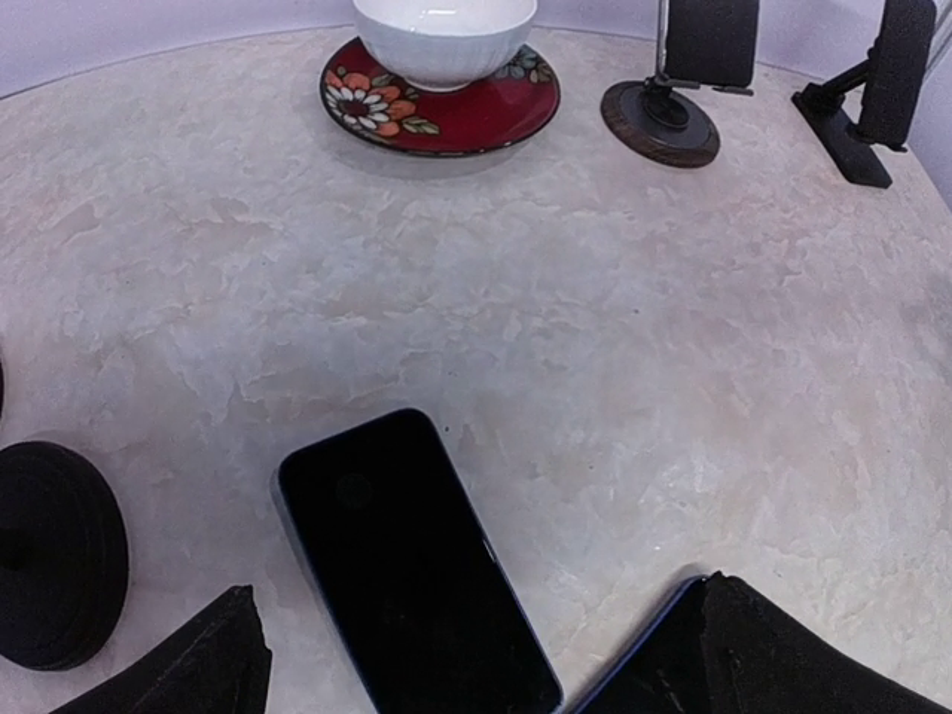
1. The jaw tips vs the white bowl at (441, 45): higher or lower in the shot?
The jaw tips are lower in the shot.
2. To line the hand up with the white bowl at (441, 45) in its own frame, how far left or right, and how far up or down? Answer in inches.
To line the gripper up with the white bowl at (441, 45) in its own frame, it should move 0.8 in to the left and 5.1 in up.
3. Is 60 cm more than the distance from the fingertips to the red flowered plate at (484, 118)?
yes
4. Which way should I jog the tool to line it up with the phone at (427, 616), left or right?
From what I can see, left.
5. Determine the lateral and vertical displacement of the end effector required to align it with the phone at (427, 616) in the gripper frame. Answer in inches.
To center the phone at (427, 616) on the tool axis, the gripper moves 0.8 in to the left and 3.5 in down.
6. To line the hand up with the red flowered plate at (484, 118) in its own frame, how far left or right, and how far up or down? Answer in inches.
The gripper should go 0.2 in to the right and 3.4 in up.
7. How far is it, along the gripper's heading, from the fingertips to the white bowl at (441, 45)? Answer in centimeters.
Approximately 24.3 cm.
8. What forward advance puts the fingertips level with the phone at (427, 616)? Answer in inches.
2.5 in from the fingertips.
